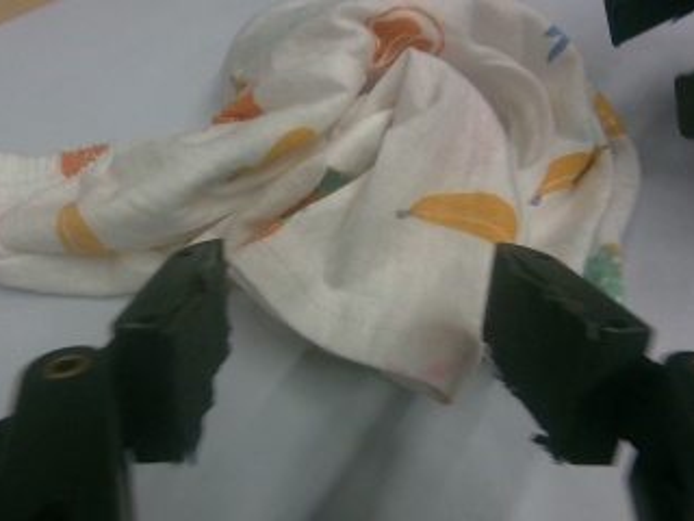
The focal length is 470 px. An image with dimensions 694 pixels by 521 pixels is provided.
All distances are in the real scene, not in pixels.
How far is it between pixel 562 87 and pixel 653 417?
0.14 metres

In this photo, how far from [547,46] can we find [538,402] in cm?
13.2

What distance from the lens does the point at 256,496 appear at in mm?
110

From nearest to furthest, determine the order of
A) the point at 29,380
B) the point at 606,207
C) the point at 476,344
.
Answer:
the point at 29,380, the point at 476,344, the point at 606,207

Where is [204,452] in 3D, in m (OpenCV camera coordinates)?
(-0.035, 0.047, 0.114)

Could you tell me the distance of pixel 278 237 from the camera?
125mm

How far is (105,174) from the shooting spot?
13.3cm

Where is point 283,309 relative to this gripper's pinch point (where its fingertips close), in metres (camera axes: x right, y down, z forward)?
(-0.019, 0.005, 0.009)

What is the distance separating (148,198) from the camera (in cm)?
12.1

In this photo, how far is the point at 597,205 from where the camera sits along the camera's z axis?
0.519 ft

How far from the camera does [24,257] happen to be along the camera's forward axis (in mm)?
133

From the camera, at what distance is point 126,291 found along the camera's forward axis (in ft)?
0.45

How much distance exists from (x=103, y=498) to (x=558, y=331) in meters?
0.07

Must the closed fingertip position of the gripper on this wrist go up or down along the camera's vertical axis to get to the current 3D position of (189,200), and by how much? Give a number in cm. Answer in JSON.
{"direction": "up", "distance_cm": 2.4}

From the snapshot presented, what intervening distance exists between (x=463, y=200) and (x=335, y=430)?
7.0 cm

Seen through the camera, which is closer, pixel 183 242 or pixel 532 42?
pixel 183 242

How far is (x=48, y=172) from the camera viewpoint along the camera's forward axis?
148mm

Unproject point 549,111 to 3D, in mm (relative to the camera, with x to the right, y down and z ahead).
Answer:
(72, -53, 174)

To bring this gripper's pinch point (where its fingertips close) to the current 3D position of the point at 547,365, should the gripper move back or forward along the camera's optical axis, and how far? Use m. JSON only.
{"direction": "back", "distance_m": 0.033}

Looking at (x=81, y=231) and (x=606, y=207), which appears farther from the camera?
(x=606, y=207)

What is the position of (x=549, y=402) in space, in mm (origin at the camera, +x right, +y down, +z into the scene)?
(33, 24, 80)

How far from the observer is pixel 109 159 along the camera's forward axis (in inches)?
5.64

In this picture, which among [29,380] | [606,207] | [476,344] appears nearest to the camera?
[29,380]

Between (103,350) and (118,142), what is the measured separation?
0.386 feet

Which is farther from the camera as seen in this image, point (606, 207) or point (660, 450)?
point (606, 207)

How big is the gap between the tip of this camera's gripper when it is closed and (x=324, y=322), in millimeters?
17

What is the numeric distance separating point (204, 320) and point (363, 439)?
0.06 meters
